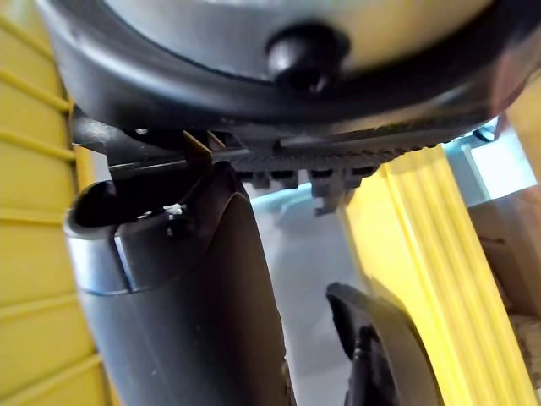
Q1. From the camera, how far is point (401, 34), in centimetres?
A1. 4.9

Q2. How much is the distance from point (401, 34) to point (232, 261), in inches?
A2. 2.4

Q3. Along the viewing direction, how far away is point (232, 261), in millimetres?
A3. 64

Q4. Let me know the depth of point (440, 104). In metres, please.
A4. 0.056

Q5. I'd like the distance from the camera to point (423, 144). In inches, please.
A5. 2.9

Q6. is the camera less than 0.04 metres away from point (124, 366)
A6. no

